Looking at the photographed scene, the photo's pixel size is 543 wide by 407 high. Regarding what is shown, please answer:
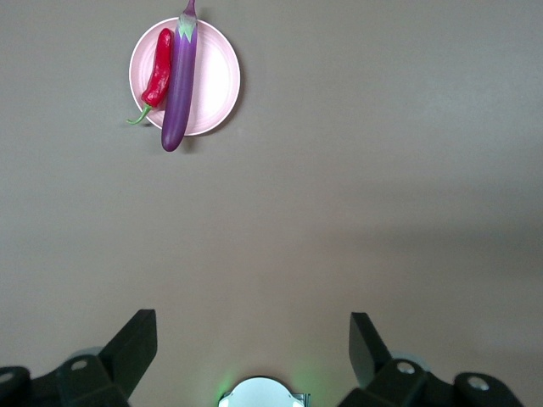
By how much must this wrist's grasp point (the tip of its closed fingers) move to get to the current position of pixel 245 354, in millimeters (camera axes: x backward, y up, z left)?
(-540, -256, 51)

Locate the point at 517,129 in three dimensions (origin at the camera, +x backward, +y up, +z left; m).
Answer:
(-0.589, 0.141, -0.440)

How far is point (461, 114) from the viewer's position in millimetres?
588

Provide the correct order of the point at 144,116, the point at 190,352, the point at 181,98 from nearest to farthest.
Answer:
1. the point at 181,98
2. the point at 144,116
3. the point at 190,352

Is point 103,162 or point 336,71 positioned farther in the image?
point 103,162

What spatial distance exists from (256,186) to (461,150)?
38.6 cm

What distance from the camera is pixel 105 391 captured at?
3.38 inches

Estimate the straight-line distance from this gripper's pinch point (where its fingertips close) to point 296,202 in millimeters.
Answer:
478

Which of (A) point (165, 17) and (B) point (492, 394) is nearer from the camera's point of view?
(B) point (492, 394)

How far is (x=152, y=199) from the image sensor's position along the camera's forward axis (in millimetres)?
647

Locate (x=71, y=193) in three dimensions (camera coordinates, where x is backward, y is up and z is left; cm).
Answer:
(-65.2, 2.7, 40.5)

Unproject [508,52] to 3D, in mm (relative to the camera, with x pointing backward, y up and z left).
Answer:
(-566, 268, -407)

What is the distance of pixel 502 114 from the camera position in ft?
1.919

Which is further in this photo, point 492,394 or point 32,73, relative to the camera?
point 32,73

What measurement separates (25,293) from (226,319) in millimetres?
439

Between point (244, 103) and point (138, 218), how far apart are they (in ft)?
1.014

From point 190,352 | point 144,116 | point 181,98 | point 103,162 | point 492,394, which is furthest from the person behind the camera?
point 190,352

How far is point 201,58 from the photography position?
23.07 inches

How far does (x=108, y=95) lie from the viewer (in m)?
0.612

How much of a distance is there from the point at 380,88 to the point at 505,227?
1.174ft

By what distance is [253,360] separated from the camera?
0.706 metres

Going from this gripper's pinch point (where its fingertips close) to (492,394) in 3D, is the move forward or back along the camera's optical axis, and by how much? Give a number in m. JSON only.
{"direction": "back", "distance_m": 0.073}

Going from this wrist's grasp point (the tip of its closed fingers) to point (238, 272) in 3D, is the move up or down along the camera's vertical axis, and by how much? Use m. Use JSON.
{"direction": "down", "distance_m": 0.071}

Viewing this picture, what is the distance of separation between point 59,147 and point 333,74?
54.0cm

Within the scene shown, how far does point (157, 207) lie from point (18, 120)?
312 mm

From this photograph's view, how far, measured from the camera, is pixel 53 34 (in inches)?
23.43

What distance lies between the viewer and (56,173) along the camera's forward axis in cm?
64.6
